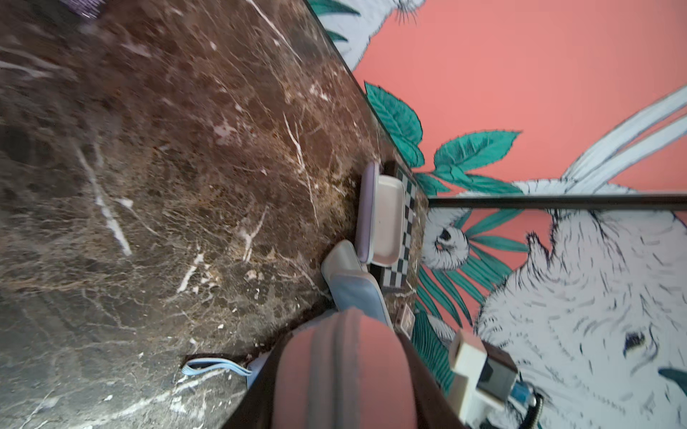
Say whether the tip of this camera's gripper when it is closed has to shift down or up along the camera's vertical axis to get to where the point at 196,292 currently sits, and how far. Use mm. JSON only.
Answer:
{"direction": "down", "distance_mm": 31}

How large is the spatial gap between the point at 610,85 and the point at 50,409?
2.638 feet

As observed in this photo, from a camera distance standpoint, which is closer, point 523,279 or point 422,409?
point 422,409

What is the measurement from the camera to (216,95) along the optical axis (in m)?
0.263

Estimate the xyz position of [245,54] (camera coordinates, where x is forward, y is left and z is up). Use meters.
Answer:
(0.290, 0.111, 0.174)

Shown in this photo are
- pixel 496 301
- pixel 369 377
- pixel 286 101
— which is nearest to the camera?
pixel 369 377

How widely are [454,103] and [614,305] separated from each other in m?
0.604

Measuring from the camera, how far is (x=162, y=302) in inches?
8.85

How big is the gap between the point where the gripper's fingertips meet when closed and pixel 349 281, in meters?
0.255

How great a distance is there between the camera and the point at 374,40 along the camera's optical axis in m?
0.443

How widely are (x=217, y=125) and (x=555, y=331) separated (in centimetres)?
87.2

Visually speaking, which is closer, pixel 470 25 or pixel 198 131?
pixel 198 131

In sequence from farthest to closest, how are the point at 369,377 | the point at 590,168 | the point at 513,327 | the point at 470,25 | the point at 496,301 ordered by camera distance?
the point at 496,301, the point at 513,327, the point at 590,168, the point at 470,25, the point at 369,377

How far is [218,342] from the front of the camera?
0.877 ft

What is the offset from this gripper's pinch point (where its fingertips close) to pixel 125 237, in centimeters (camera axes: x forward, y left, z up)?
(10.8, 17.9, 2.7)

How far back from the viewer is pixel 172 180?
0.231 meters

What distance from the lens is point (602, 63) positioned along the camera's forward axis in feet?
1.300

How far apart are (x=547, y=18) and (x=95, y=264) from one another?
612 millimetres

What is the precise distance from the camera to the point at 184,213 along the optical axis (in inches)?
9.42

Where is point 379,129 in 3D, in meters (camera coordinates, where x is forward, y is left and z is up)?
(0.560, -0.097, 0.172)

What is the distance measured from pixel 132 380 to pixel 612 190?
102.6 cm

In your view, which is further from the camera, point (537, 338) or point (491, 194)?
point (491, 194)

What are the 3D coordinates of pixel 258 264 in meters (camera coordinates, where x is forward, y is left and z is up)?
(0.308, 0.100, -0.067)

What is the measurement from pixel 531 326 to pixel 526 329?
0.013 m

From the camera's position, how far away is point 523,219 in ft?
2.496

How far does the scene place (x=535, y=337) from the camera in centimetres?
63.8

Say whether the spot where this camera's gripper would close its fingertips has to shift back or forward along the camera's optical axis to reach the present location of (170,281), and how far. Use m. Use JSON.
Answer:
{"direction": "forward", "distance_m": 0.135}
